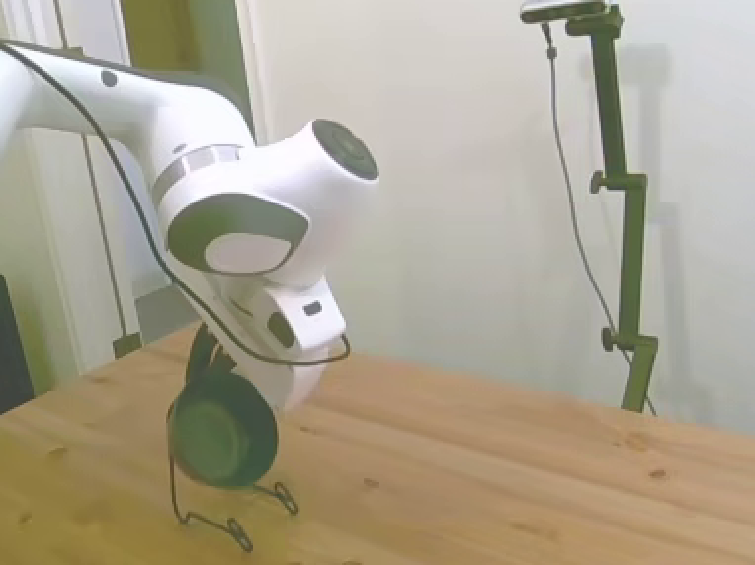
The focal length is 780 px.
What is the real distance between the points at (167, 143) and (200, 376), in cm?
29.2
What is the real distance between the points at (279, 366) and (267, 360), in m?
0.01
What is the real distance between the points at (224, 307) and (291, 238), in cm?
17.3
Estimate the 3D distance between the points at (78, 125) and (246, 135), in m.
0.13
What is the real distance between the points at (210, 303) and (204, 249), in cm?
18.4
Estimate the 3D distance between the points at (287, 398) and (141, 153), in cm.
25.6
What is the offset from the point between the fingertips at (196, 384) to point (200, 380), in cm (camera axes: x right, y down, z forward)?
0.8, -0.9, -2.4
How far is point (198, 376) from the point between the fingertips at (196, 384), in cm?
2.7
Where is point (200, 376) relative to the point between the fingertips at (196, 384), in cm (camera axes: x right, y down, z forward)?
0.8, -1.3, -2.6
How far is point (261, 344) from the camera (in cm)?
72.6
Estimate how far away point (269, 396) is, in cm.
72.9
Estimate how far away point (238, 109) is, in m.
0.66
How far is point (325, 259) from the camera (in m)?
0.67
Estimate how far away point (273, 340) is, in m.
0.70
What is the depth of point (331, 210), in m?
0.62
